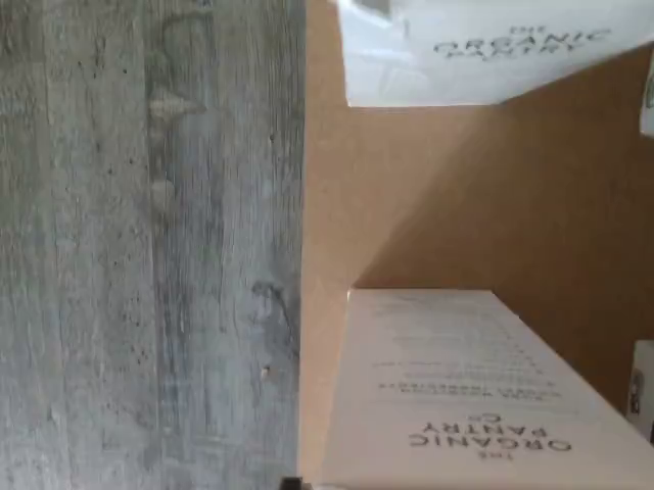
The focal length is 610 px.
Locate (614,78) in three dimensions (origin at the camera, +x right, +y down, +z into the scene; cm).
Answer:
(11.8, -7.6, 26.4)

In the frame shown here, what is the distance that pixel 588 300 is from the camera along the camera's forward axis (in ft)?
0.914

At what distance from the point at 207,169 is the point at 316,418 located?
0.150 meters

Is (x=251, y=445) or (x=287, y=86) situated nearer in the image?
(x=287, y=86)

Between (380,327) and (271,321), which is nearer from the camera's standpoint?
(380,327)

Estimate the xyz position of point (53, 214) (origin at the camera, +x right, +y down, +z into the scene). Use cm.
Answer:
(-15.9, -2.3, 35.0)

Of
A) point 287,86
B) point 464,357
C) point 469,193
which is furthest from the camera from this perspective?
point 287,86

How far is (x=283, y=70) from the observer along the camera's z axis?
1.110 ft

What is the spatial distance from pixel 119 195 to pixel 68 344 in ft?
0.306

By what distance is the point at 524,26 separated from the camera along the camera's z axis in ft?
0.336

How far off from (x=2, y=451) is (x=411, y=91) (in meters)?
0.333

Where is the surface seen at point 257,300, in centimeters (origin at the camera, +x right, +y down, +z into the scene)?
(-4.6, 2.6, 35.8)

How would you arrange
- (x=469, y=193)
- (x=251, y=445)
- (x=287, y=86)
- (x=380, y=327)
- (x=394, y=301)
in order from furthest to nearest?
(x=251, y=445), (x=287, y=86), (x=469, y=193), (x=394, y=301), (x=380, y=327)

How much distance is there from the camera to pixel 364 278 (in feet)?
0.926

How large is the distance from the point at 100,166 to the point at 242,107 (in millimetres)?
86

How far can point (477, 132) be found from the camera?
0.886ft

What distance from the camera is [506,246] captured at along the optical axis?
277 millimetres

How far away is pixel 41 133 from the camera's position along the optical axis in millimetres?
343

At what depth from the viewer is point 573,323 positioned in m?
0.280

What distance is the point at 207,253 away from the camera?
1.161 feet

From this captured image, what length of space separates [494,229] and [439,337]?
9.6cm

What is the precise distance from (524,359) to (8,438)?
330 millimetres

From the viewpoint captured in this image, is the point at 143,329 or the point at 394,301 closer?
the point at 394,301
